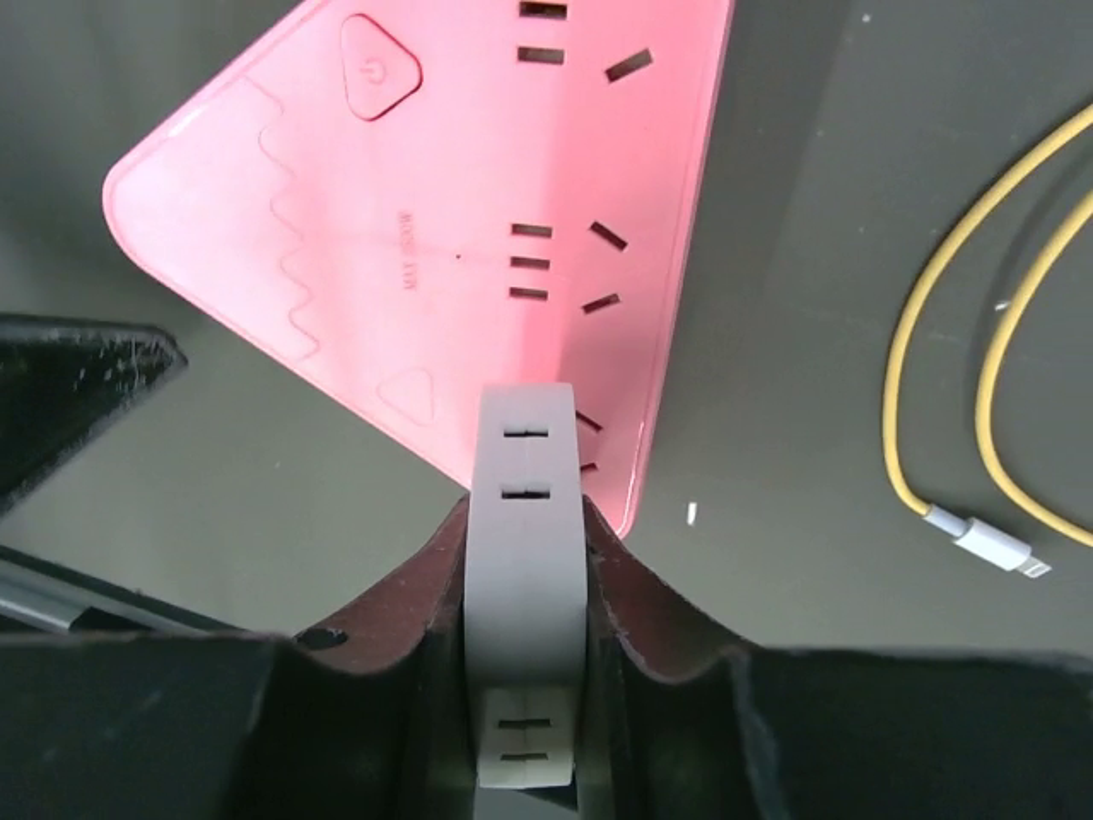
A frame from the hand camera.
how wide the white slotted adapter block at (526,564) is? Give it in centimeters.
roughly 1.7 centimeters
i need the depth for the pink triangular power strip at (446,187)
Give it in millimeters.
122 millimeters or so.
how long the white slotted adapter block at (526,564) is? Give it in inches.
That's around 2.6 inches.
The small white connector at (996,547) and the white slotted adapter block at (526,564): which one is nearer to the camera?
Pretty sure it's the white slotted adapter block.
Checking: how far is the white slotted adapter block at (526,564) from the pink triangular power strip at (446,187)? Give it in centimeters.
Looks like 7.0 centimeters.
